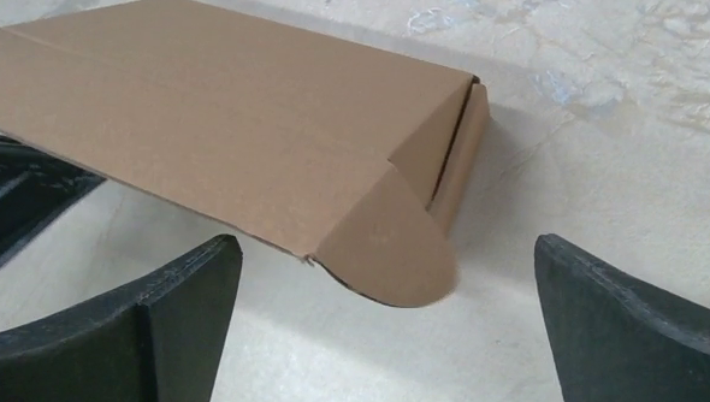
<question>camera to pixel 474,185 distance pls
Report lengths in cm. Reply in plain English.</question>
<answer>Pixel 474,185 has a depth from the camera of 26.9 cm.</answer>
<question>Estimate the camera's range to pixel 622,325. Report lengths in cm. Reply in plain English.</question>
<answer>From the look of it, pixel 622,325 is 9.2 cm from the camera.</answer>
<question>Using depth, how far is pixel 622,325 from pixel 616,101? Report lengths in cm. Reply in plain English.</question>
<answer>Pixel 622,325 and pixel 616,101 sit about 19.2 cm from each other.</answer>
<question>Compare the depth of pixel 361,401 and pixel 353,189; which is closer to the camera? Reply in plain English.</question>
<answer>In this photo, of pixel 361,401 and pixel 353,189, the one closer to the camera is pixel 353,189.</answer>
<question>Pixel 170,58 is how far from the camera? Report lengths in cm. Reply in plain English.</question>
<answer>Pixel 170,58 lies at roughly 19.7 cm from the camera.</answer>
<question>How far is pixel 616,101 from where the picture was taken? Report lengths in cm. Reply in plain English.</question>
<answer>The image puts pixel 616,101 at a depth of 25.0 cm.</answer>
